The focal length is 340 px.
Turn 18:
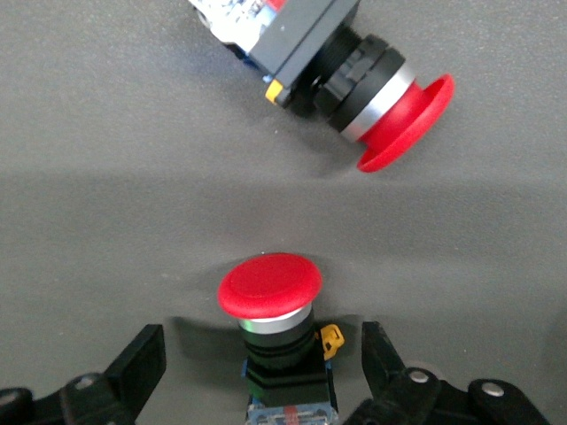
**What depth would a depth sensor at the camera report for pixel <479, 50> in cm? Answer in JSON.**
{"estimate_cm": 11.8}

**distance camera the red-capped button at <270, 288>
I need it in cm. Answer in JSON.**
{"estimate_cm": 11.9}

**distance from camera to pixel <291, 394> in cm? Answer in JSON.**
{"estimate_cm": 12.4}

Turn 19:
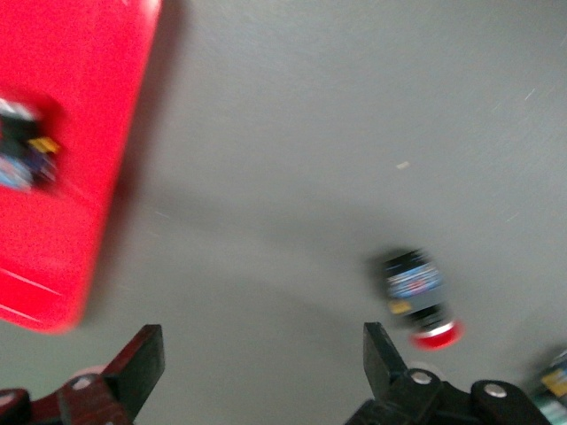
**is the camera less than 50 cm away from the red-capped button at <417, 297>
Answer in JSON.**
{"estimate": true}

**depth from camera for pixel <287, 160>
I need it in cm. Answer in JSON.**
{"estimate_cm": 28.0}

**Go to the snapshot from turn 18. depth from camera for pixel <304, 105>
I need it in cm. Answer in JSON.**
{"estimate_cm": 12.5}

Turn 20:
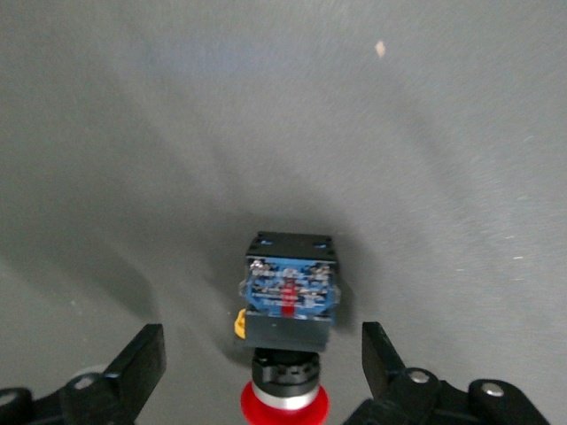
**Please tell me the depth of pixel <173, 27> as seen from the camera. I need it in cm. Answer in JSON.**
{"estimate_cm": 13.0}

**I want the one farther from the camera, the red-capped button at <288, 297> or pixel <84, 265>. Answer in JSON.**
{"estimate": "pixel <84, 265>"}

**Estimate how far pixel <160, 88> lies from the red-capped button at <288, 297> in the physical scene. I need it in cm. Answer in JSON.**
{"estimate_cm": 9.6}

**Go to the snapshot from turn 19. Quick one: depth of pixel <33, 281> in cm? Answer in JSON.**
{"estimate_cm": 32.9}

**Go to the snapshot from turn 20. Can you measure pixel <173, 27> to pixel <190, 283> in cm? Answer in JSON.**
{"estimate_cm": 10.7}

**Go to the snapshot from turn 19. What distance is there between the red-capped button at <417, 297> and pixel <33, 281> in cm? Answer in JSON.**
{"estimate_cm": 35.5}

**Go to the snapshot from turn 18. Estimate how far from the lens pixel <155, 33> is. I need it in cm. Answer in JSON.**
{"estimate_cm": 12.0}

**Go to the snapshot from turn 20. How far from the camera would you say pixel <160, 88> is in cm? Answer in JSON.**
{"estimate_cm": 13.6}

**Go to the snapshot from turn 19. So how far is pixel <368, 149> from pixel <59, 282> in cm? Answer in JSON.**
{"estimate_cm": 31.1}

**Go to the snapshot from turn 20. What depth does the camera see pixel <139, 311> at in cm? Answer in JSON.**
{"estimate_cm": 16.5}

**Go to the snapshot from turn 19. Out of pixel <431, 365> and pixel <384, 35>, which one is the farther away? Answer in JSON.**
{"estimate": "pixel <431, 365>"}

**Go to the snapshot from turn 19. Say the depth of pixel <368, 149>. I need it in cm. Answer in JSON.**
{"estimate_cm": 27.2}

